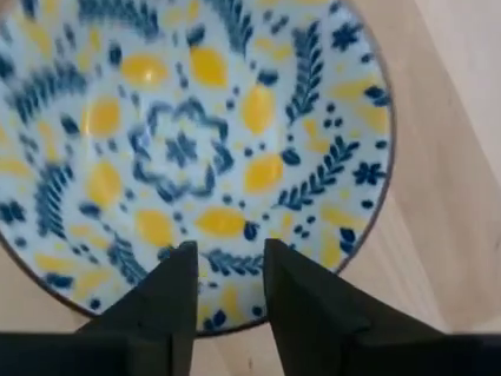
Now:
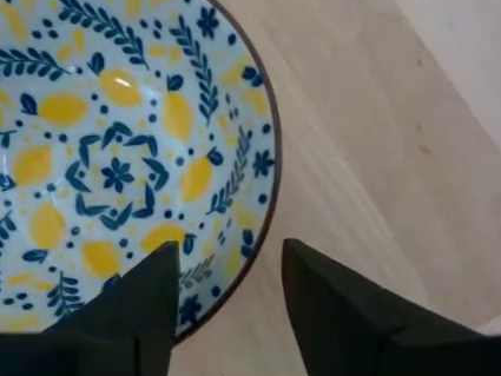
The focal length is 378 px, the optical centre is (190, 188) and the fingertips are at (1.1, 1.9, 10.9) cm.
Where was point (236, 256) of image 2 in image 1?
[334, 251]
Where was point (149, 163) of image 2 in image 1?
[215, 146]
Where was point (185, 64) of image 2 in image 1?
[290, 64]
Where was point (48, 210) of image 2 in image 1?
[106, 167]
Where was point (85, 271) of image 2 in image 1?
[138, 237]
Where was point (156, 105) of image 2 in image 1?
[238, 93]
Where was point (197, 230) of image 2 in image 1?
[260, 220]
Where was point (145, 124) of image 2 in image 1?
[221, 108]
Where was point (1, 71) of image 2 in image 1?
[107, 14]
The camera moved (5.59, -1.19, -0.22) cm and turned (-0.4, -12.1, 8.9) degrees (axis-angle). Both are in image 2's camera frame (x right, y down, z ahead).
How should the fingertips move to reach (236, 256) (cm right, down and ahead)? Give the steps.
Same point in image 1: (334, 251)
Lens distortion: small
Corrected for the turn = (334, 251) rotated by (0.4, 12.1, -8.9) degrees = (444, 223)
Shift in x = 444 - 236 = 208 px
Pixels from centre = 444 - 190 = 254 px
Depth = (focal length · move right - pixels from centre · move ahead) / shift = (378 · 5.59 - 254 · (-0.22)) / 208 = (2113.02 - (-55.88)) / 208 = 2168.9 / 208 = 10.4 cm
Right of the camera = (x - centre x) · depth / focal length = (236 - 190) · 10.4 / 378 = 1.3 cm
Down from the camera = (y - centre y) · depth / focal length = (256 - 188) · 10.4 / 378 = 1.9 cm
From the fingertips = (right, down, depth) - fingertips = (1.3, 1.9, 10.4) - (1.1, 1.9, 10.9) = (0.2, 0.0, -0.5) cm
Would the fingertips close on that exact spot? yes
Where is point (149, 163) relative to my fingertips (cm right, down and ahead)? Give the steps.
Same point in image 1: (215, 146)
Lens distortion: small
Corrected for the turn = (215, 146) rotated by (0.4, 12.1, -8.9) degrees = (290, 132)
Shift in x = 290 - 149 = 141 px
Pixels from centre = 290 - 190 = 100 px
Depth = (focal length · move right - pixels from centre · move ahead) / shift = (378 · 5.59 - 100 · (-0.22)) / 141 = (2113.02 - (-22)) / 141 = 2135.02 / 141 = 15.1 cm
Right of the camera = (x - centre x) · depth / focal length = (149 - 190) · 15.1 / 378 = -1.6 cm
Down from the camera = (y - centre y) · depth / focal length = (163 - 188) · 15.1 / 378 = -1.0 cm
From the fingertips = (right, down, depth) - fingertips = (-1.6, -1.0, 15.1) - (1.1, 1.9, 10.9) = (-2.7, -2.9, 4.2) cm
Would the fingertips close on that exact spot? no
